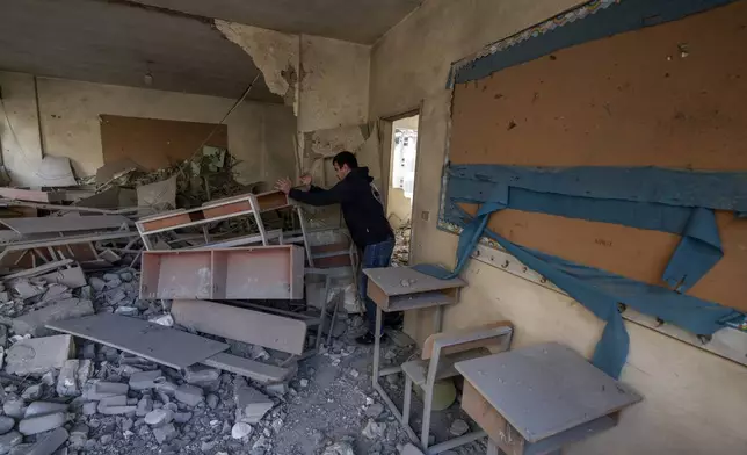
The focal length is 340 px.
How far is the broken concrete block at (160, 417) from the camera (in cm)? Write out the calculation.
Edges: (144, 421), (173, 413)
Physical size ≈ 17.8 cm
Size in pixels = √((173 − 144)² + (421 − 413)²) = 30 px
Distance = focal length × physical size ÷ size in pixels = 340 × 17.8 ÷ 30 = 201.7 cm
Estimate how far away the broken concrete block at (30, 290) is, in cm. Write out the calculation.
Edges: (13, 291), (42, 284)
Physical size ≈ 27.1 cm
Size in pixels = √((42 − 13)² + (291 − 284)²) = 30 px
Distance = focal length × physical size ÷ size in pixels = 340 × 27.1 ÷ 30 = 307.1 cm
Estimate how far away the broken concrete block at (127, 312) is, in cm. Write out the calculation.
Edges: (114, 310), (138, 312)
Physical size ≈ 21.1 cm
Size in pixels = √((138 − 114)² + (312 − 310)²) = 24 px
Distance = focal length × physical size ÷ size in pixels = 340 × 21.1 ÷ 24 = 298.9 cm
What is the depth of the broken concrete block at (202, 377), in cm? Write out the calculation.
Edges: (184, 373), (219, 379)
Physical size ≈ 23.6 cm
Size in pixels = √((219 − 184)² + (379 − 373)²) = 36 px
Distance = focal length × physical size ÷ size in pixels = 340 × 23.6 ÷ 36 = 222.9 cm
